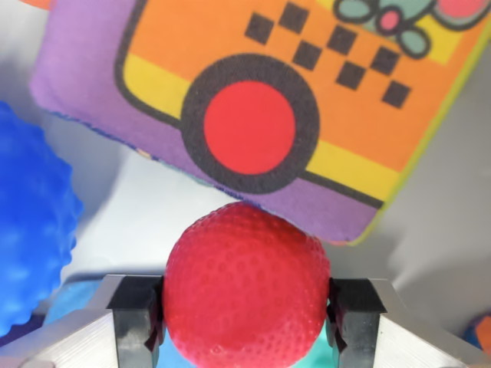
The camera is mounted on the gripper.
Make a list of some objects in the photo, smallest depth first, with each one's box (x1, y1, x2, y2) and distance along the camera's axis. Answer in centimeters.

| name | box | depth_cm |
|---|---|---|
| light blue object | [0, 102, 83, 337] | 11.4 |
| light blue object | [44, 281, 335, 368] | 16.6 |

